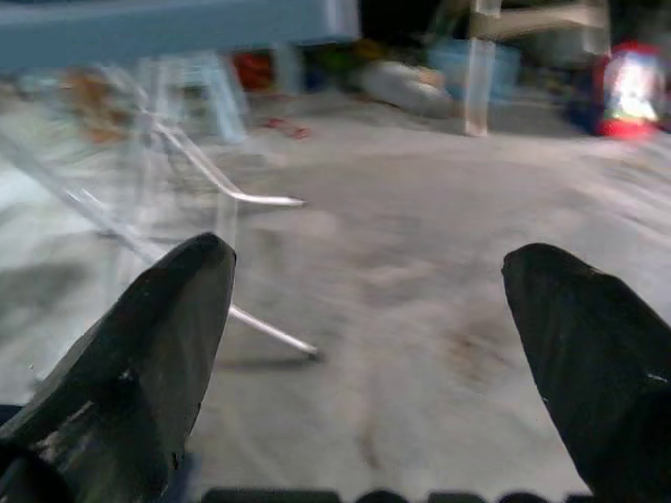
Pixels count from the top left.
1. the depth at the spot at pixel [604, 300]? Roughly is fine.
About 7 centimeters from the camera.
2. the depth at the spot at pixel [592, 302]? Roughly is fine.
About 7 centimeters from the camera.
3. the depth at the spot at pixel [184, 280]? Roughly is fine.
About 8 centimeters from the camera.
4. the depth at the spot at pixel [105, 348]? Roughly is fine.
About 6 centimeters from the camera.
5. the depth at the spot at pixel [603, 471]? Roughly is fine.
About 7 centimeters from the camera.
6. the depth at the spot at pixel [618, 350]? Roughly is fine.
About 6 centimeters from the camera.
